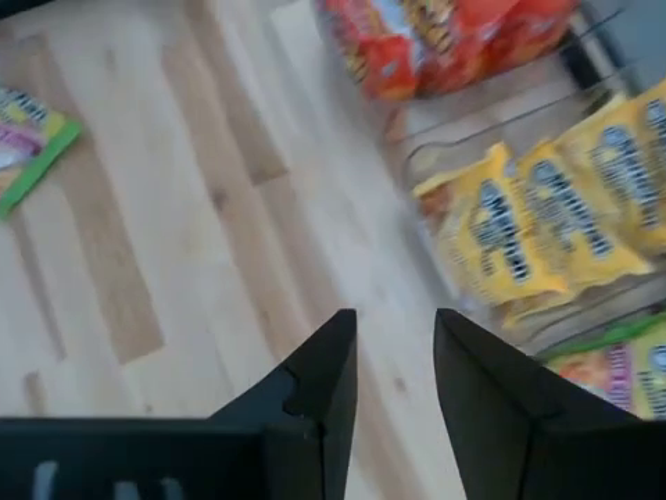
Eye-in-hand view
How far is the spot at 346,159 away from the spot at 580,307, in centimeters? Going straight from the spot at 346,159 to the spot at 580,307 covers 27.4 centimeters.
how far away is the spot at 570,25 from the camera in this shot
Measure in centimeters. Relative to the camera, the spot at 570,25 sits at a depth of 46.5 centimeters.
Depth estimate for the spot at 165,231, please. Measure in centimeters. From the look of it, the spot at 165,231 is 44.9 centimeters from the camera.
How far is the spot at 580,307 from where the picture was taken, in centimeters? The spot at 580,307 lies at roughly 42.4 centimeters from the camera.
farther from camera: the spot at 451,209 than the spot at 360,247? No
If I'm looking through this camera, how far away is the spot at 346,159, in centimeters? The spot at 346,159 sits 46.1 centimeters from the camera.
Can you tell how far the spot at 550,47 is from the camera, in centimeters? Relative to the camera, the spot at 550,47 sits at a depth of 44.3 centimeters.
